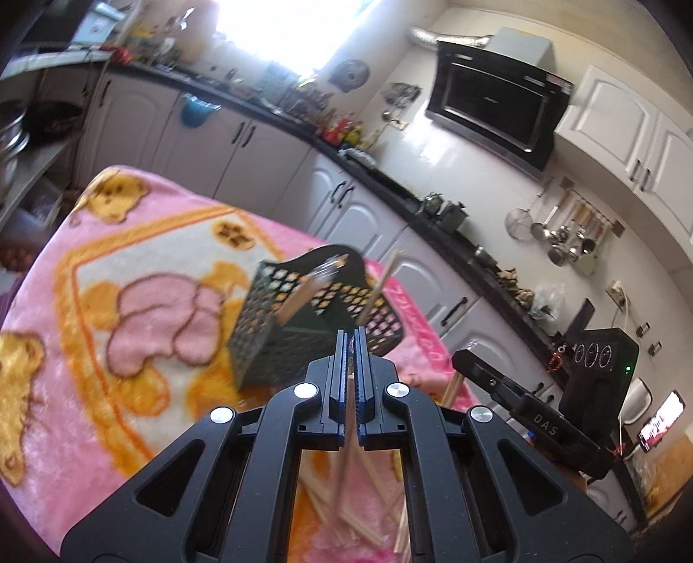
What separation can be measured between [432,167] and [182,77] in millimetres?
1527

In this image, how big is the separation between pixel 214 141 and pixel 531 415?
1446mm

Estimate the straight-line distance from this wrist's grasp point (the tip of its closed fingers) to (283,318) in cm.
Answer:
8.2

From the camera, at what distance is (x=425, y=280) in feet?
3.04

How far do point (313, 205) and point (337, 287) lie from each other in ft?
3.75

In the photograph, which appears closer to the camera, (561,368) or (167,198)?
(167,198)

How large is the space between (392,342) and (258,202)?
4.684 feet

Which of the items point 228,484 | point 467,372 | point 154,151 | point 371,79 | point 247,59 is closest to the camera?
point 228,484

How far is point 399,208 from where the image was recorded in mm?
1011

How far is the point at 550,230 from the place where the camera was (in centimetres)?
103.9

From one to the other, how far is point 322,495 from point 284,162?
151.8cm

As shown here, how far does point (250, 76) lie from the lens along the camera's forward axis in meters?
1.32

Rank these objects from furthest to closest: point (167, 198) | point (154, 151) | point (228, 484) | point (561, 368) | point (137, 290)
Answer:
point (154, 151), point (561, 368), point (167, 198), point (137, 290), point (228, 484)

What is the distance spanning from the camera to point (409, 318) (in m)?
0.64

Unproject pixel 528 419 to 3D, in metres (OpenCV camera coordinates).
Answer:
(0.118, 0.093, 0.125)

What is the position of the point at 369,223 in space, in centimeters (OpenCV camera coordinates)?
(10.0, -22.6, 112.1)

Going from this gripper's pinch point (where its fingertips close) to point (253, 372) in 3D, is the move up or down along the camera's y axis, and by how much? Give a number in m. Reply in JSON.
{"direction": "down", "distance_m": 0.059}

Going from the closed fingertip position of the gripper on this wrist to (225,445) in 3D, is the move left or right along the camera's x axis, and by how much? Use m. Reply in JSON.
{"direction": "left", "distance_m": 0.031}

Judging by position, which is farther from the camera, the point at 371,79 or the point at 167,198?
the point at 371,79

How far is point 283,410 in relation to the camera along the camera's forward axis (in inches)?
2.70

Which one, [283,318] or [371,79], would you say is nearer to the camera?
[283,318]

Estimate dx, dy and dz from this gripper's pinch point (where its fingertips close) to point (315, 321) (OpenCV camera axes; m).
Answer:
(-0.029, 0.009, 0.127)

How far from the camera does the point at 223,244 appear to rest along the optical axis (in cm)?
42.5

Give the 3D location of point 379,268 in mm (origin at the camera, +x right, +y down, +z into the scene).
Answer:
(99, -23, 799)

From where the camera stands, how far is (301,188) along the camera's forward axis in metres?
1.46

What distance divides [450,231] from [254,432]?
1413mm

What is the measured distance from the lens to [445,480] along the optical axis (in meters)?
0.04
